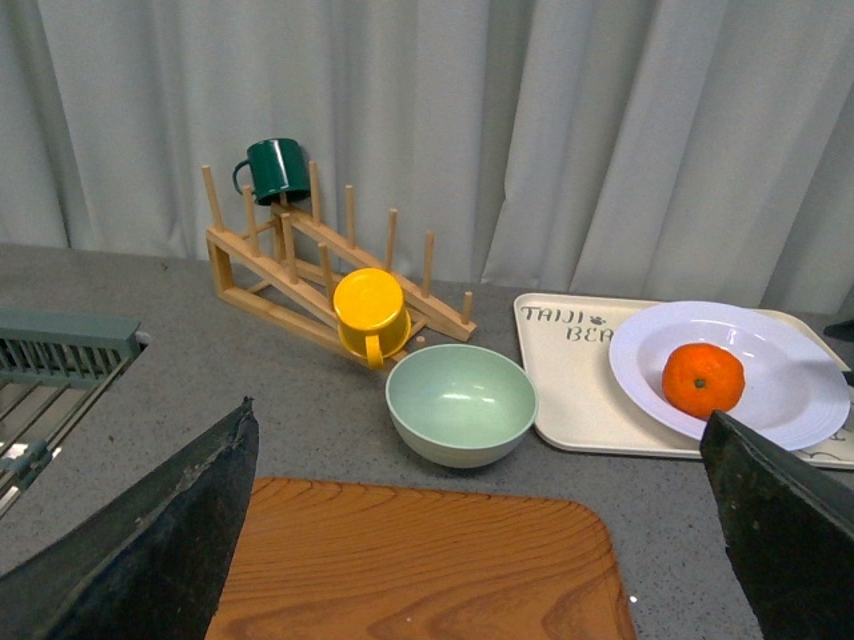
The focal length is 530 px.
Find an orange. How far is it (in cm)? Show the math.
Location: (701, 376)
Opposite edges: (689, 414), (717, 346)
Apparent size = √((717 − 689)² + (414 − 346)²) = 74 px
Actual size ≈ 7.5 cm
Depth = focal length × actual size ÷ apparent size = 530 × 7.5 ÷ 74 = 53.7 cm
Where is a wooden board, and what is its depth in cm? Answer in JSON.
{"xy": [339, 560], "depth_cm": 38.3}
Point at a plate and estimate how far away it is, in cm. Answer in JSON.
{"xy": [795, 403], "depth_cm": 56.5}
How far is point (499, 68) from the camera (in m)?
0.615
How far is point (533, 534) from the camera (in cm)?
41.4
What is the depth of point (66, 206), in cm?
76.0
